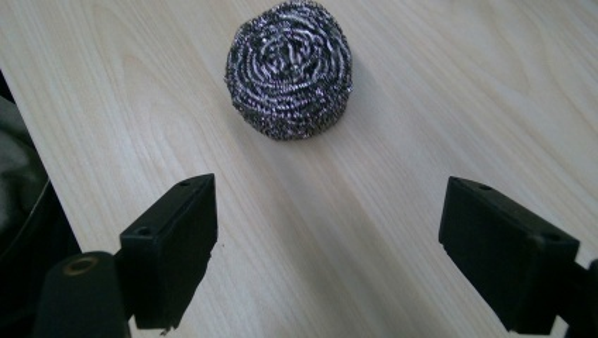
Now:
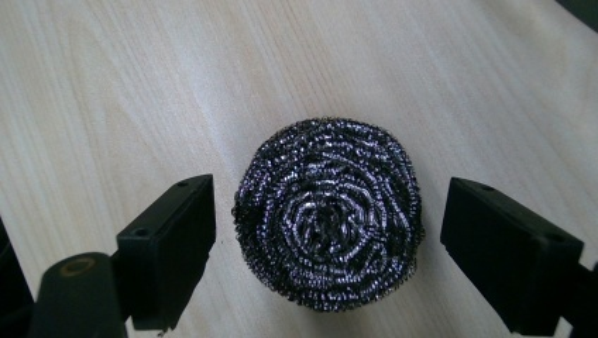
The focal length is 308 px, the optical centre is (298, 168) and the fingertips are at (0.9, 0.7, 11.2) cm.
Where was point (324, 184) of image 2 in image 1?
[282, 32]
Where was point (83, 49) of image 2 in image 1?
[105, 22]
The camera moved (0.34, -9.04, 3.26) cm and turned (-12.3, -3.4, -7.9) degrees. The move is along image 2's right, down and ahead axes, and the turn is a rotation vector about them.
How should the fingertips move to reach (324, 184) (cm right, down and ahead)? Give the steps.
Match in image 1: (282, 32)
Lens distortion: small
Corrected for the turn = (282, 32) rotated by (12.3, 3.4, 7.9) degrees = (326, -56)
Parallax in y = -56 - 184 = -240 px
Pixels from centre = -56 - 168 = -224 px
Depth = (focal length × move down - pixels from centre × move ahead) / parallax = (308 × (-9.04) - (-224) × 3.26) / (-240) = (-2784.32 - (-730.24)) / (-240) = -2054.08 / (-240) = 8.6 cm
Right of the camera = (x - centre x) × depth / focal length = (324 - 298) × 8.6 / 308 = 0.7 cm
Down from the camera = (y - centre y) × depth / focal length = (184 - 168) × 8.6 / 308 = 0.4 cm
From the fingertips = (right, down, depth) - fingertips = (0.7, 0.4, 8.6) - (0.9, 0.7, 11.2) = (-0.2, -0.3, -2.6) cm
Between the fingers? maybe
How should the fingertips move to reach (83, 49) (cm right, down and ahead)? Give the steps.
Match in image 1: (105, 22)
Lens distortion: small
Corrected for the turn = (105, 22) rotated by (12.3, 3.4, 7.9) degrees = (132, -91)
Parallax in y = -91 - 49 = -140 px
Pixels from centre = -91 - 168 = -259 px
Depth = (focal length × move down - pixels from centre × move ahead) / parallax = (308 × (-9.04) - (-259) × 3.26) / (-140) = (-2784.32 - (-844.34)) / (-140) = -1939.98 / (-140) = 13.9 cm
Right of the camera = (x - centre x) × depth / focal length = (83 - 298) × 13.9 / 308 = -9.7 cm
Down from the camera = (y - centre y) × depth / focal length = (49 - 168) × 13.9 / 308 = -5.4 cm
From the fingertips = (right, down, depth) - fingertips = (-9.7, -5.4, 13.9) - (0.9, 0.7, 11.2) = (-10.6, -6.1, 2.7) cm
Between the fingers? no
